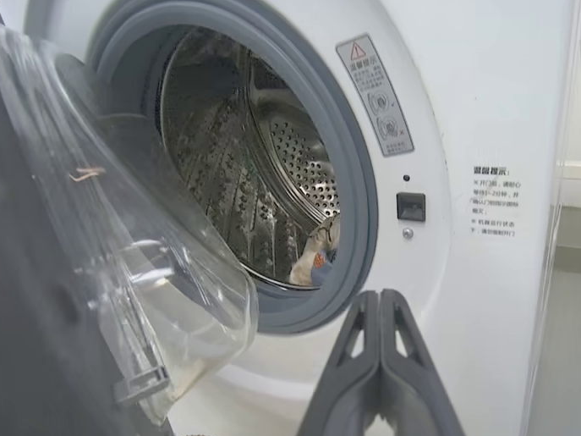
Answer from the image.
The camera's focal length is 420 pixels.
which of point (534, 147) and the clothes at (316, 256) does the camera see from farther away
the clothes at (316, 256)
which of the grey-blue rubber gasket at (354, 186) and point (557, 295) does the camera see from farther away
point (557, 295)
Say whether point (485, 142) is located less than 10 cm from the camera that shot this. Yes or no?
no
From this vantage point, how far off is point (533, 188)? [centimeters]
21.7 cm
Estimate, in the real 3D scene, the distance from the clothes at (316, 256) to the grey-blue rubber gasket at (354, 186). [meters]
0.212 m
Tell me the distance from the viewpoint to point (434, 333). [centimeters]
29.8 cm
